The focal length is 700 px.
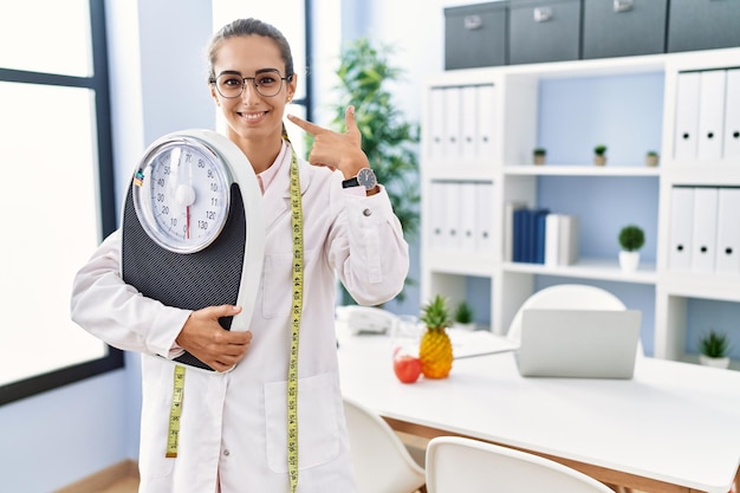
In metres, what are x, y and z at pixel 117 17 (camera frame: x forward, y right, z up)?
(2.61, -0.94, 0.86)

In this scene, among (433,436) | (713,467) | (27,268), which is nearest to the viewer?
(713,467)

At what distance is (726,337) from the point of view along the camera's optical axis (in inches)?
129

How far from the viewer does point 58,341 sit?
2.71 m

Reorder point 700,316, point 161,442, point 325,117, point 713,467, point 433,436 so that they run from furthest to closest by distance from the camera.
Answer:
point 325,117 → point 700,316 → point 433,436 → point 713,467 → point 161,442

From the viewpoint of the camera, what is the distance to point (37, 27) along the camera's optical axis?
2539 mm

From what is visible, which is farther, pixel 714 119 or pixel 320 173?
pixel 714 119

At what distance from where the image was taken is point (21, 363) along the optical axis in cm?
256

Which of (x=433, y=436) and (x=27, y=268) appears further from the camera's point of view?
(x=27, y=268)

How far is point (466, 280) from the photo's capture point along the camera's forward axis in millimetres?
4008

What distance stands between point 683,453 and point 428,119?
2.31 metres

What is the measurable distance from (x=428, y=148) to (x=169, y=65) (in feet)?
4.63

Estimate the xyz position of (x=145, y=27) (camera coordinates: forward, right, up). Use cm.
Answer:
(257, -83, 81)

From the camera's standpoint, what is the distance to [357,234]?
4.00 ft

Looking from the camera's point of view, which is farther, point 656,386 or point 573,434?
point 656,386

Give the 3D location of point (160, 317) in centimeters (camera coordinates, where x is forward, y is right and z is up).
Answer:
(117, -35, -12)

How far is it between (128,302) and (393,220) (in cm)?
48

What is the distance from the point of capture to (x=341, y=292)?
4125 mm

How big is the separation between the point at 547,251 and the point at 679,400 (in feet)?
4.98

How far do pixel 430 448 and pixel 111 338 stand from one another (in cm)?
70

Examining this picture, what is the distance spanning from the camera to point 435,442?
1.48 meters

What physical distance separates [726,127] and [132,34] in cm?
236

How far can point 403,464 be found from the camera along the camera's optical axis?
1825 mm
